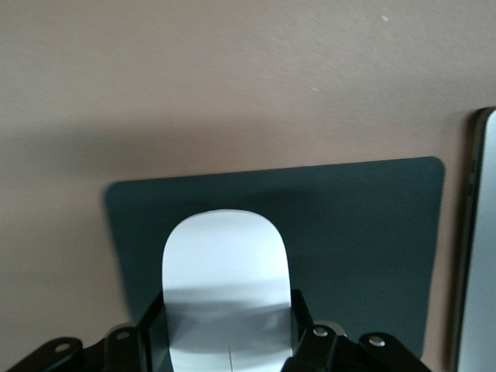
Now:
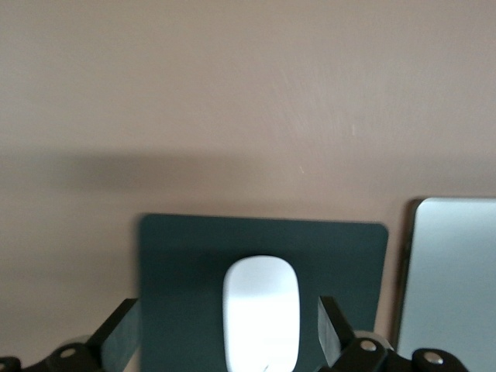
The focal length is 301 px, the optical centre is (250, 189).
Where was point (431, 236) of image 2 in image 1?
out of view
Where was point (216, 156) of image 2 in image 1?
[193, 85]
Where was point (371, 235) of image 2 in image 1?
[421, 173]
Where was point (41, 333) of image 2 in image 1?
[19, 342]
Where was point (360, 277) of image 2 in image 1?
[409, 227]
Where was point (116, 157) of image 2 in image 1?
[56, 107]
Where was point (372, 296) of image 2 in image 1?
[426, 249]
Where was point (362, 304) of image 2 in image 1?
[413, 261]
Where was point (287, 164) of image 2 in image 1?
[294, 84]
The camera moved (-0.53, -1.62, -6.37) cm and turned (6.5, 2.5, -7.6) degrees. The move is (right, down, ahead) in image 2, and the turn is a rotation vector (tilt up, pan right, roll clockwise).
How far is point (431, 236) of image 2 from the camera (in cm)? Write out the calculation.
Match in image 1: out of view, so can't triangulate
Depth by eye ≈ 25.0 cm
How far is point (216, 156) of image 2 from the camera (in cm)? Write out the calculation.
Match in image 1: (193, 85)
Lens distortion: small
With the camera's turn undone = (193, 85) rotated by (-6.5, -2.5, 7.6) degrees = (193, 114)
Disparity in y = 114 - 156 = -42 px
Pixels from centre = 114 - 189 = -75 px
Depth = (focal length * move down - pixels from centre * move ahead) / disparity = (301 * (-1.62) - (-75) * (-6.37)) / (-42) = (-487.62 - 477.75) / (-42) = -965.37 / (-42) = 23.0 cm
